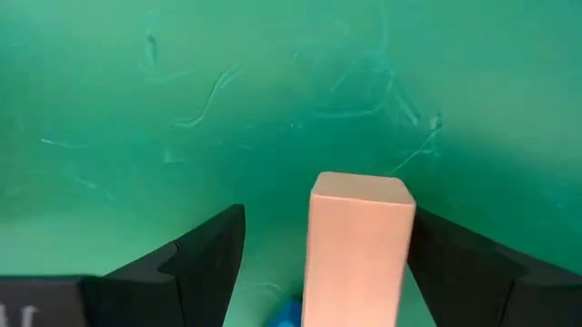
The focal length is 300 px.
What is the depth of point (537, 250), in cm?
10.4
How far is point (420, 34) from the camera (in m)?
0.094
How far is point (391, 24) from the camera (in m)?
0.094
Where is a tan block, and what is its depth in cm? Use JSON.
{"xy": [362, 205], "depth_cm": 8.1}
